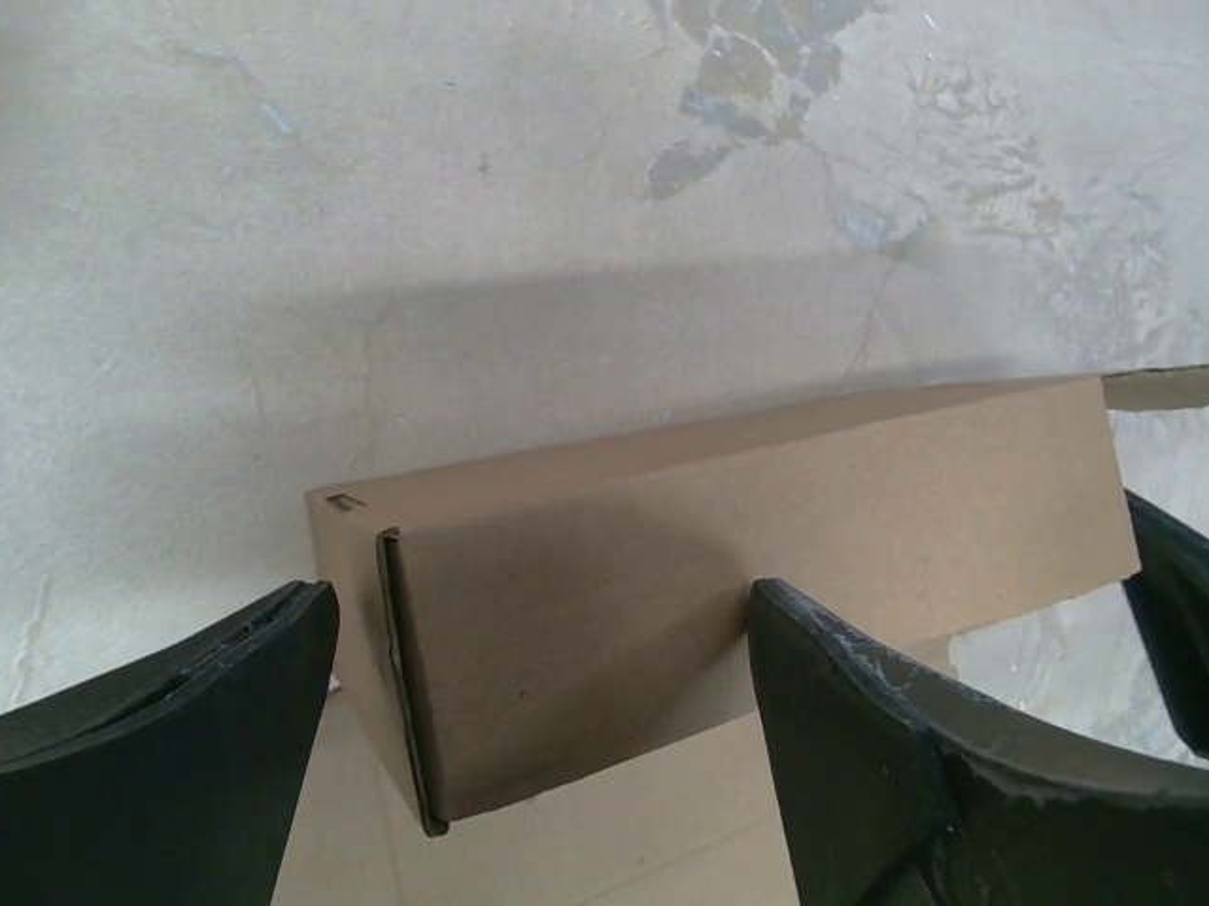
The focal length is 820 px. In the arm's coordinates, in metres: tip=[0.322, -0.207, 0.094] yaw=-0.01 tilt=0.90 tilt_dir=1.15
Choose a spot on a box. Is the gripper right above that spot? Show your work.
Box: pixel (543, 570)
Spot straight below the gripper: (538, 597)
Gap right in the picture ≈ -0.005 m
Gap up in the picture ≈ 0.008 m
Picture right, in the arm's axes = (cos(yaw), sin(yaw)) = (cos(-0.01), sin(-0.01)) = (1.000, -0.010)
Picture up, in the arm's axes = (-sin(yaw), cos(yaw)) = (0.010, 1.000)
Move = gap right × picture right + gap up × picture up = -0.005 × (1.000, -0.010) + 0.008 × (0.010, 1.000) = (-0.005, 0.008) m
New position = tip + move = (0.322, -0.207) + (-0.005, 0.008) = (0.317, -0.199) m
Length of the move = √((-0.005)² + 0.008²) = 0.009 m
Lined up (within 0.02 m)? 0.009 < 0.02, so yes
